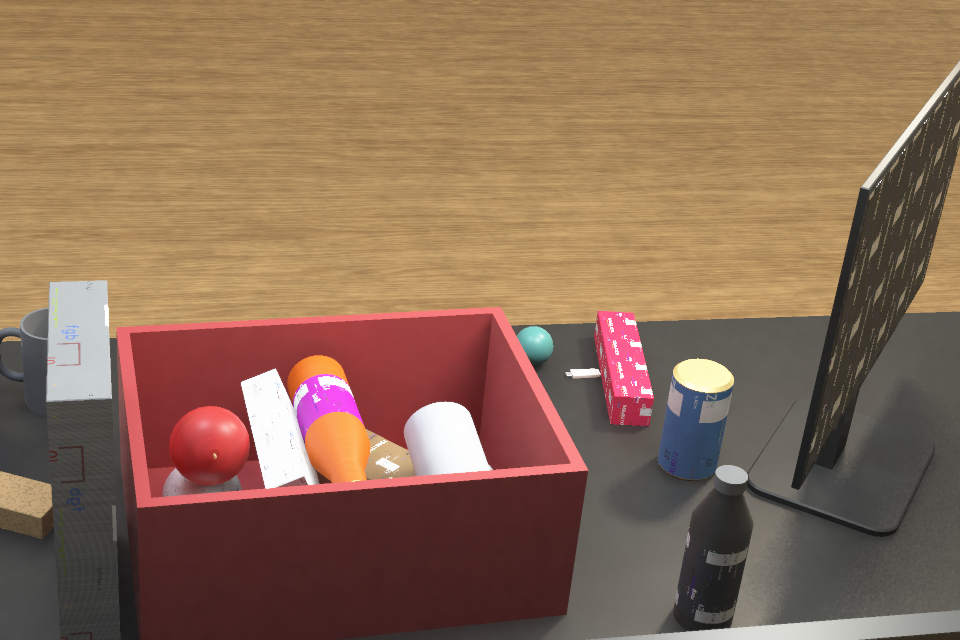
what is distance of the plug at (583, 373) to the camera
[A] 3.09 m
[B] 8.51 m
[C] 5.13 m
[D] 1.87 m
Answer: [D]
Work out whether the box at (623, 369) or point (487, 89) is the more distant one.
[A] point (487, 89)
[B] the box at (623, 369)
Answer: [A]
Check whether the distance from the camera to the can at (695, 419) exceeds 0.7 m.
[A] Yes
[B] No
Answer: [A]
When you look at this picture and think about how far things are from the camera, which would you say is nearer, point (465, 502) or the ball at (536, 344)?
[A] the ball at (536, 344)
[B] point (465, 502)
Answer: [B]
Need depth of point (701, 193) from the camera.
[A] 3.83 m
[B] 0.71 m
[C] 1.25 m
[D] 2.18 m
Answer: [A]
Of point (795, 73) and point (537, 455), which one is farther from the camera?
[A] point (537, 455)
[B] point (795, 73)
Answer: [B]
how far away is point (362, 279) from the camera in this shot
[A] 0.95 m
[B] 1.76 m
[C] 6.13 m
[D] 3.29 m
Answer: [D]
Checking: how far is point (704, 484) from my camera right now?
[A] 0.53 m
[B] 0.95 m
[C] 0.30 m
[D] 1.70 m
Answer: [D]
